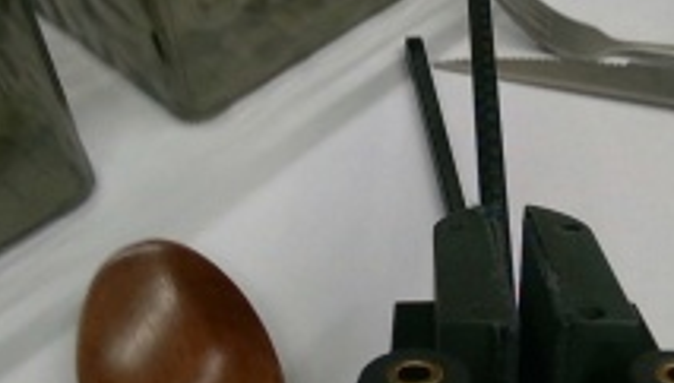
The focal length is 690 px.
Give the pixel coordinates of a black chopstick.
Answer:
(479, 45)

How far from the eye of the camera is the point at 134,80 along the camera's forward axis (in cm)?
23.5

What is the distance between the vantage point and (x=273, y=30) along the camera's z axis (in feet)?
0.736

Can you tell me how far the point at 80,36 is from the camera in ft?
0.797

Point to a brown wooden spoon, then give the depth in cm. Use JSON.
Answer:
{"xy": [178, 365], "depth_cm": 16.1}

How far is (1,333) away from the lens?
0.183 metres

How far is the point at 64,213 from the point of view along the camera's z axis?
204 millimetres

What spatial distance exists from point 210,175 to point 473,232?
133mm

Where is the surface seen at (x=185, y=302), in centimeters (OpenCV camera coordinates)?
(-3.5, 2.6, 16.8)

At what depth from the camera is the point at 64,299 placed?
18.9 cm

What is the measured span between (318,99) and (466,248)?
151 mm

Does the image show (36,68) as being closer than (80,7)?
Yes

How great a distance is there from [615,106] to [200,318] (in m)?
0.158

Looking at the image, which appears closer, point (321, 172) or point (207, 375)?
point (207, 375)

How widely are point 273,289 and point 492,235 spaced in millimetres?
104

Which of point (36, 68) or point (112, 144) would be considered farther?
point (112, 144)

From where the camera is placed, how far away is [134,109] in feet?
0.761

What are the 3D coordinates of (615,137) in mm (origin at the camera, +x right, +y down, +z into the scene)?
(95, -19, 224)

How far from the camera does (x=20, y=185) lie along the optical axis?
18.7 centimetres
